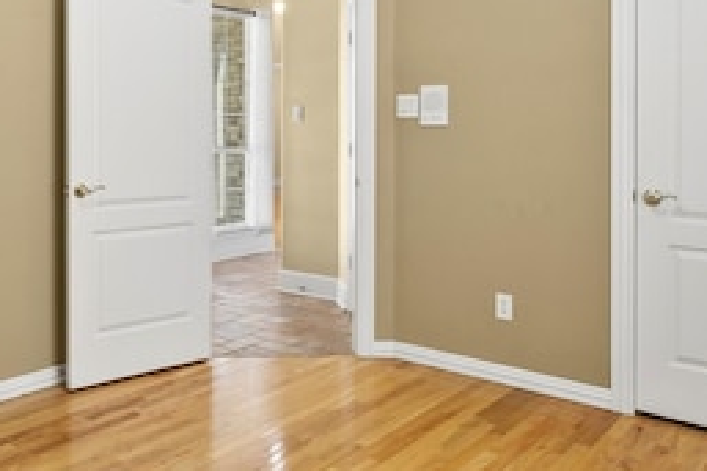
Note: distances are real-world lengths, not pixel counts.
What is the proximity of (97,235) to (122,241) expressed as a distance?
14cm

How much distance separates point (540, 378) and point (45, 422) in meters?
2.33

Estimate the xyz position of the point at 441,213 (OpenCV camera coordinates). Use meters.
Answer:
(0.44, -0.14, 4.27)

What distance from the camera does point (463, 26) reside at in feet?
13.4

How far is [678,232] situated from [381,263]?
57.1 inches

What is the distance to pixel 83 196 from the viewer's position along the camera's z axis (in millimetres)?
3421

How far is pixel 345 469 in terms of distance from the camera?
9.93 ft

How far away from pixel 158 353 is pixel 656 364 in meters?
2.26

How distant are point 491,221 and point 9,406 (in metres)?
2.47

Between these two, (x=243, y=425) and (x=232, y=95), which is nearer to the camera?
(x=243, y=425)

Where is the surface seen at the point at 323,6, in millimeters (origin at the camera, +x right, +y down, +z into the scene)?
(-235, -1708, 5630)

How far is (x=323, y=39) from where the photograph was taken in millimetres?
5670

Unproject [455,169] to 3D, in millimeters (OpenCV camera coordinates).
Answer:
(505, -366, 4195)

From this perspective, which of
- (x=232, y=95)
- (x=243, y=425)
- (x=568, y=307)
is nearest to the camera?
(x=243, y=425)

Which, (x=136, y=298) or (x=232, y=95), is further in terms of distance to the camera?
(x=232, y=95)

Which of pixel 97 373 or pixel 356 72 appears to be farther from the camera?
pixel 356 72

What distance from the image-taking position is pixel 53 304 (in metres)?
3.51

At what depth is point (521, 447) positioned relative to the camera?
3.37 m

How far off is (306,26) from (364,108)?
1761mm

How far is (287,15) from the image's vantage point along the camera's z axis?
5786 mm

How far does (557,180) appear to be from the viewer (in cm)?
393

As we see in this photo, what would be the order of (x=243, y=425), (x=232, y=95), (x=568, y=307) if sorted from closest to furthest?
(x=243, y=425)
(x=568, y=307)
(x=232, y=95)

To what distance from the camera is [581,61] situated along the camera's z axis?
12.4ft
